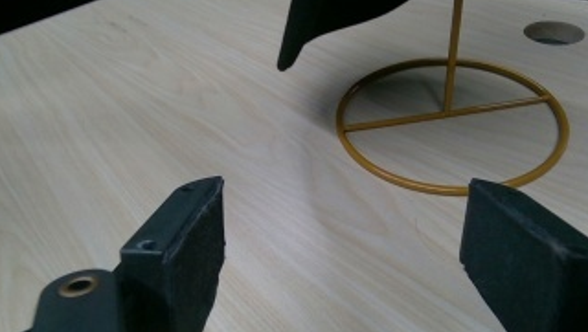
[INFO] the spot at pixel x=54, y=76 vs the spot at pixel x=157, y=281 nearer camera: spot at pixel x=157, y=281
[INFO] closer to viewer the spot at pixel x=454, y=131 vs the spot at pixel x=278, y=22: spot at pixel x=454, y=131
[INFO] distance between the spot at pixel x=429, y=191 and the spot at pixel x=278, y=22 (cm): 29.5
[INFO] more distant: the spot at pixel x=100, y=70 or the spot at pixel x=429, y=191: spot at pixel x=100, y=70
